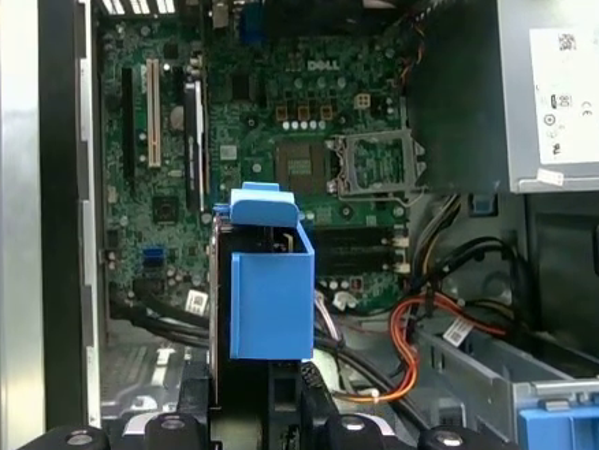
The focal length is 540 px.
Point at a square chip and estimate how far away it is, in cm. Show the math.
Location: (300, 160)
Endpoints: (301, 141), (301, 194)
Apparent size = 194 - 141 = 53 px
Actual size ≈ 4.3 cm
Depth = focal length · actual size / apparent size = 540 · 4.3 / 53 = 43.8 cm
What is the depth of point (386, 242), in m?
0.434
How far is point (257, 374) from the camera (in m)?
0.137
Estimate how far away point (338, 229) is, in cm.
43.8
